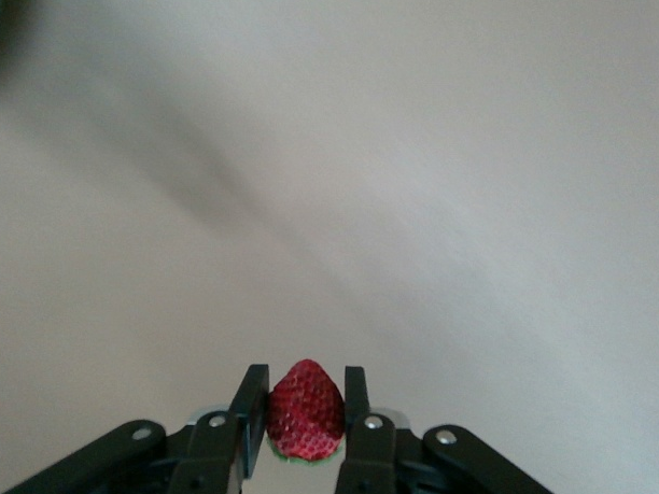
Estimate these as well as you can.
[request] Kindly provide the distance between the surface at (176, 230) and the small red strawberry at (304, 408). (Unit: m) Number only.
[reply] 0.188
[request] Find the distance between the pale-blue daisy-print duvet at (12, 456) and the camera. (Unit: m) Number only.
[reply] no pale-blue daisy-print duvet in view
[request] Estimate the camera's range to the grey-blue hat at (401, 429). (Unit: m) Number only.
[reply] not in view
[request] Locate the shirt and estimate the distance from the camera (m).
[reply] not in the image
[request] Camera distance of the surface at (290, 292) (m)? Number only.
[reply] 0.305
